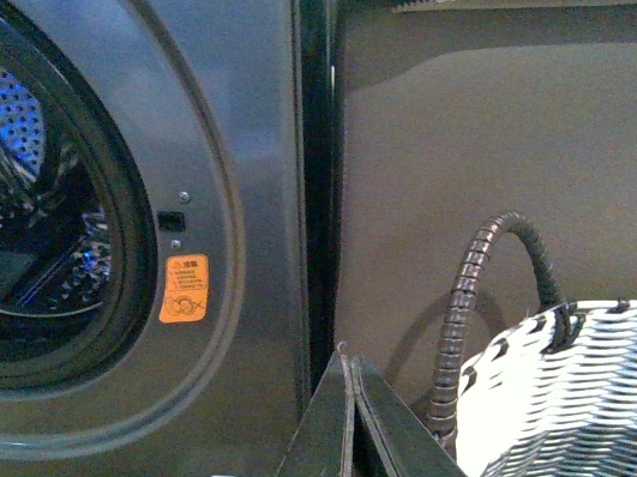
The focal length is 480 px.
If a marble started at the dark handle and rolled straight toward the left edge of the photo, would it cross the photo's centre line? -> Yes.
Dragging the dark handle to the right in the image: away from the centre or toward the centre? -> Away from the centre.
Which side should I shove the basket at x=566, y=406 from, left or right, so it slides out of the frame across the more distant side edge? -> Right.
